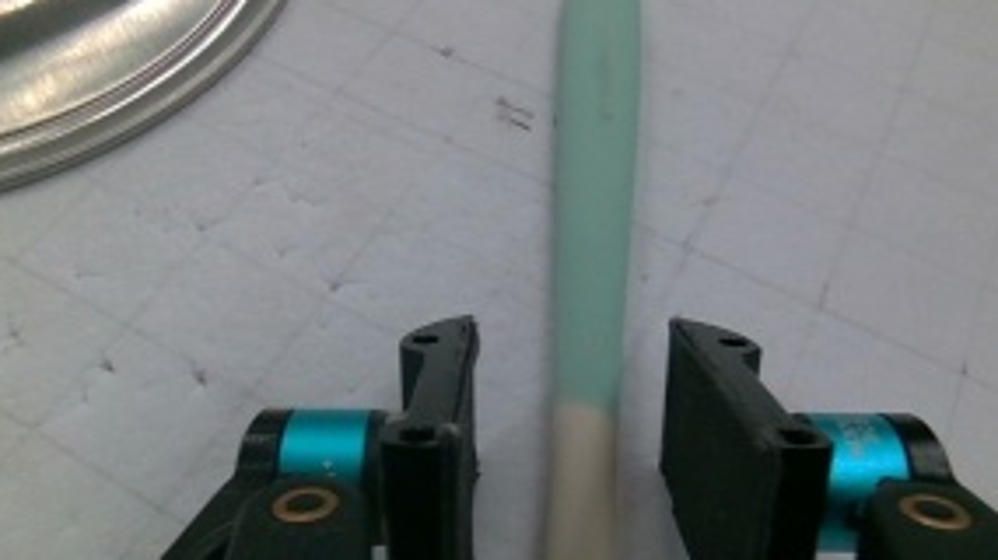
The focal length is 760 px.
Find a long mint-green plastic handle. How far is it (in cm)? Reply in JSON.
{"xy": [604, 12], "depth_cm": 15.4}
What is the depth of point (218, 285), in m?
0.12
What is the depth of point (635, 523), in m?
0.11
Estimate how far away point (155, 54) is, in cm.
14.3
